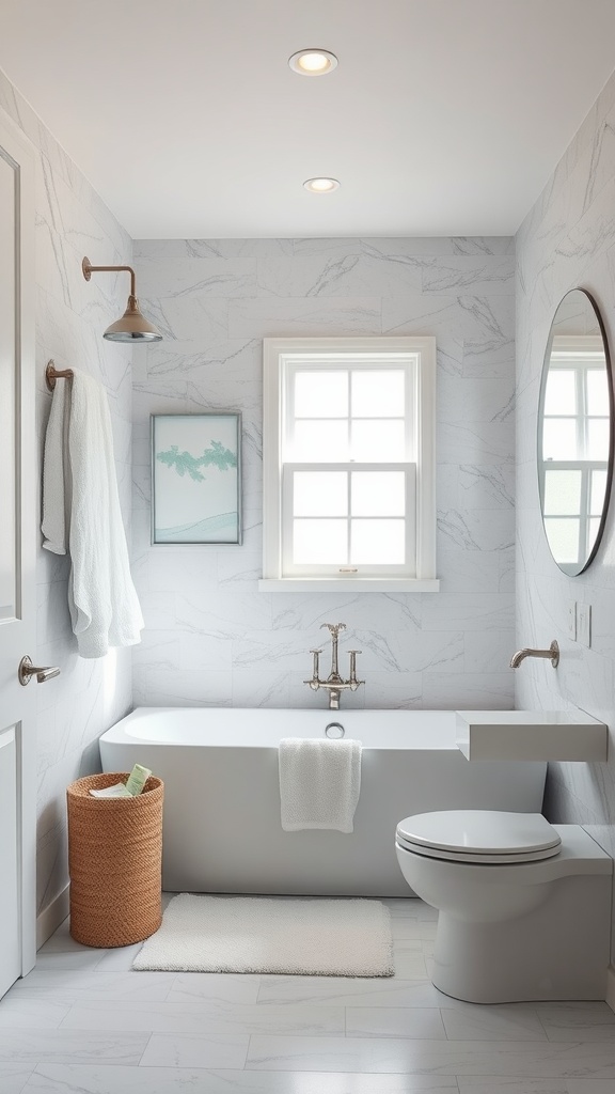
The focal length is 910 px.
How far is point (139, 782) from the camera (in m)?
3.14
